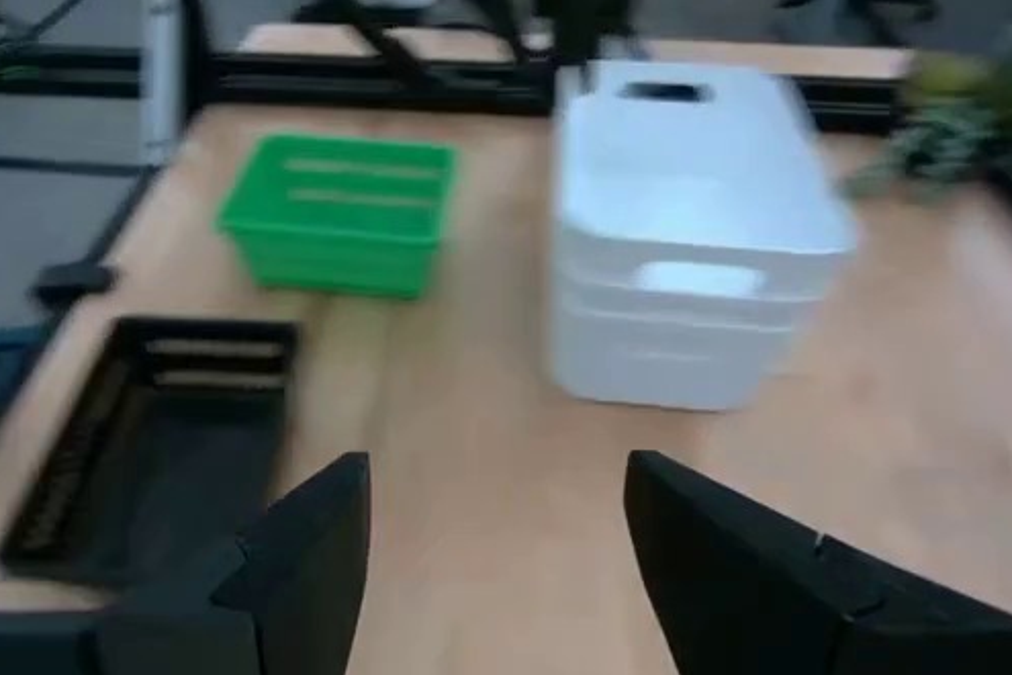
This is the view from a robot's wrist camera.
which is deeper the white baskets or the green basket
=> The green basket.
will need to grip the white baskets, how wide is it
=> 138 millimeters.
